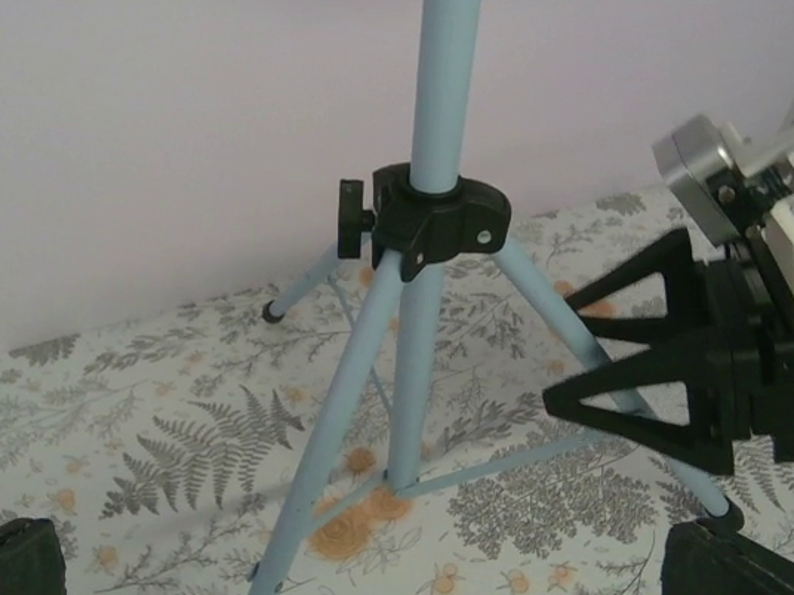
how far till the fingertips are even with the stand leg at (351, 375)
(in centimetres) 15.4
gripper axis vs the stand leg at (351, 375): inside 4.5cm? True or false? false
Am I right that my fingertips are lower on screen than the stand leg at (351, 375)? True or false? true
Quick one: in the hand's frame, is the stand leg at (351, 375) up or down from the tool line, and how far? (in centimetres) down 5.7
